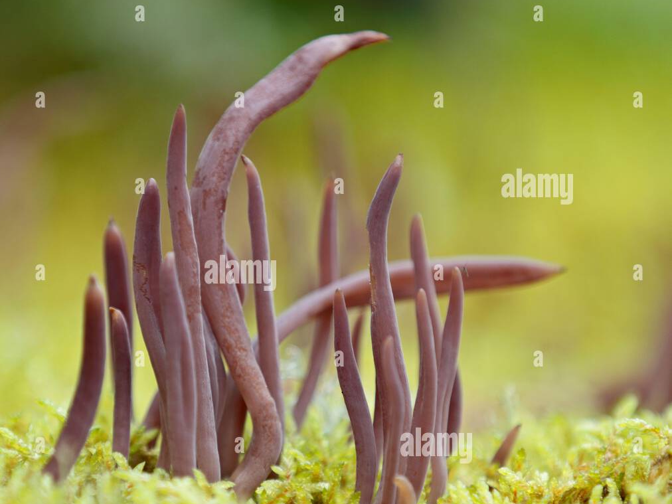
how big is the purple stem seen at column 190, row 293 lengthwise
2.3 inches
